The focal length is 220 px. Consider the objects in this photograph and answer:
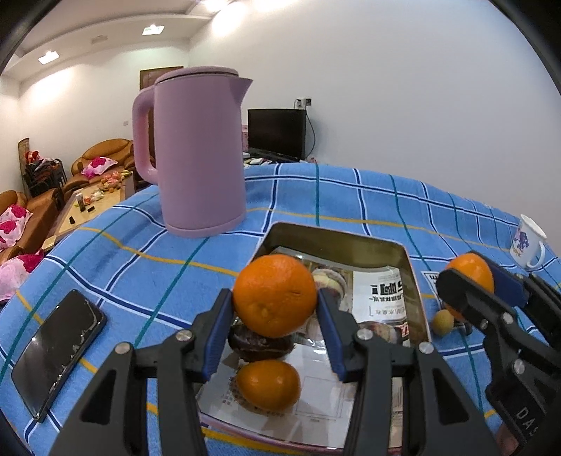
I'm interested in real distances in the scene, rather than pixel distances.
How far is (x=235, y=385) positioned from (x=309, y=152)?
1913 mm

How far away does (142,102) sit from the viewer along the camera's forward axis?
0.747ft

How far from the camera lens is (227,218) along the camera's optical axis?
0.301 m

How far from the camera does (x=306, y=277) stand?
11.2 cm

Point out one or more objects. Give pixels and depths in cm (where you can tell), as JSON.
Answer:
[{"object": "black phone", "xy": [58, 352]}, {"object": "blue checked tablecloth", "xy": [123, 252], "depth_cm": 23.6}, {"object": "white mug", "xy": [529, 242]}, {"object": "dark fruit", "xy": [259, 345], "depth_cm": 12.2}, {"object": "small yellow fruit", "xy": [441, 322], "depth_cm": 14.7}, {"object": "metal tray", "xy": [410, 277], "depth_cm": 17.0}]

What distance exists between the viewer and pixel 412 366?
5.9cm

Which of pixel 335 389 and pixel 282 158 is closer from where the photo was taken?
pixel 335 389

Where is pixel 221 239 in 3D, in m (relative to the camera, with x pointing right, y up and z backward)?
(-0.072, 0.001, -0.287)

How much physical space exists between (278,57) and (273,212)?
213.8cm

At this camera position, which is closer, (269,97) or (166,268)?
(166,268)

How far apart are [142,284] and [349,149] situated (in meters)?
1.669

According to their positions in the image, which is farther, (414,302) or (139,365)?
(414,302)

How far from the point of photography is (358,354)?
0.069m

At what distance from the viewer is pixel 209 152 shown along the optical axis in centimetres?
24.4

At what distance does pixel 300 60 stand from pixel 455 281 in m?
2.121

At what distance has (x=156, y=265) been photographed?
0.752 feet

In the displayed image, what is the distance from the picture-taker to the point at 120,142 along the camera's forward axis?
8.693 ft

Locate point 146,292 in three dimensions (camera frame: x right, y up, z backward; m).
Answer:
(-0.135, -0.055, -0.192)
